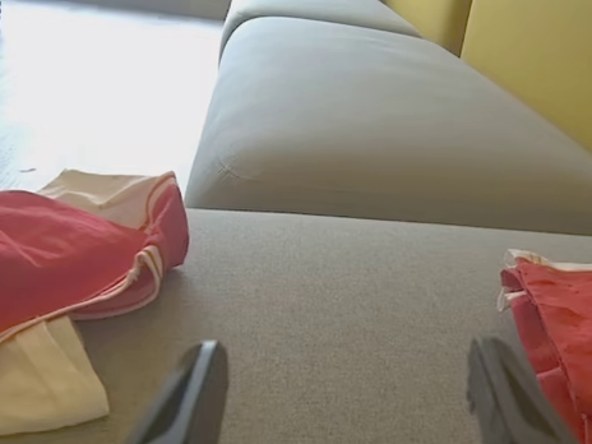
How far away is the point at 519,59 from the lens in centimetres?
120.0

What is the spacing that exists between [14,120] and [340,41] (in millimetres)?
937

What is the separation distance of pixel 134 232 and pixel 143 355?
3.95 inches

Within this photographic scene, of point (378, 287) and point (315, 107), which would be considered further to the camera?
point (315, 107)

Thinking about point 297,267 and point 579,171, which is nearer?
point 297,267

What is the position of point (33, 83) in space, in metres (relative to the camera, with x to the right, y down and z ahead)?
(-0.814, -0.429, 2.025)

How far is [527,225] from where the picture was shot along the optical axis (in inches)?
27.88

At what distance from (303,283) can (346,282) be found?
0.027m

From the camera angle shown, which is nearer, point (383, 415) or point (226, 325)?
point (383, 415)

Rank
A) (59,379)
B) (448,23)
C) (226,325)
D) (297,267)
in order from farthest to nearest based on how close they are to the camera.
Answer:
(448,23), (297,267), (226,325), (59,379)

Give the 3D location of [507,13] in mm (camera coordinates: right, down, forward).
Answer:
(438, -434, 1297)

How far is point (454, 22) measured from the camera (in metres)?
1.640

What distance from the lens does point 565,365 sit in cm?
26.9

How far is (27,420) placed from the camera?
264 millimetres

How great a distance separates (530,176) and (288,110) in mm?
316

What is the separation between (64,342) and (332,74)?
800 mm

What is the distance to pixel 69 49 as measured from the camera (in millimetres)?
2457

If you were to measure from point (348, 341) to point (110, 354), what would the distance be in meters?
0.122

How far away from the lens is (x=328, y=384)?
30.3cm

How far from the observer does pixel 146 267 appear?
0.322 metres

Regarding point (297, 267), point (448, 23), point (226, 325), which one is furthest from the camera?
point (448, 23)

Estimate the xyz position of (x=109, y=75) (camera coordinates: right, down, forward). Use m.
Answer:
(-0.633, -0.495, 2.202)

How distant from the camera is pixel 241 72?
3.382 feet
